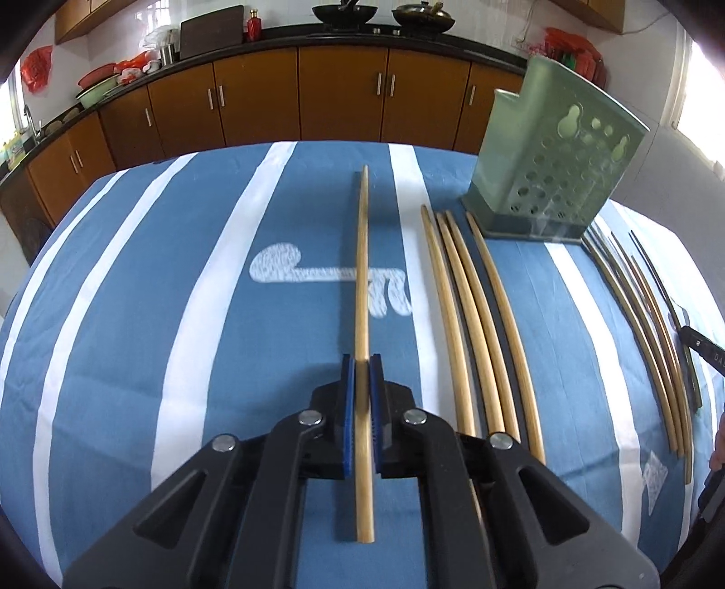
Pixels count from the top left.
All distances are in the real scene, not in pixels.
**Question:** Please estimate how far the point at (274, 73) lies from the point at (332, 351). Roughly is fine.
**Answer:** 1.23 metres

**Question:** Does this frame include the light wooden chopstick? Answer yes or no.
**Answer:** yes

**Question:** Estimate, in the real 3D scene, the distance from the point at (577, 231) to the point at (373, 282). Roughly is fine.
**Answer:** 0.20 metres

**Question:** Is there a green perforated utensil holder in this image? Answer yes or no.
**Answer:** yes

